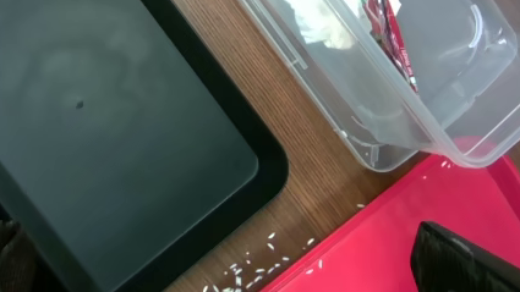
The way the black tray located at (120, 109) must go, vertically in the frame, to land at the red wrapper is up.
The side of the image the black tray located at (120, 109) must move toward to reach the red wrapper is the right.
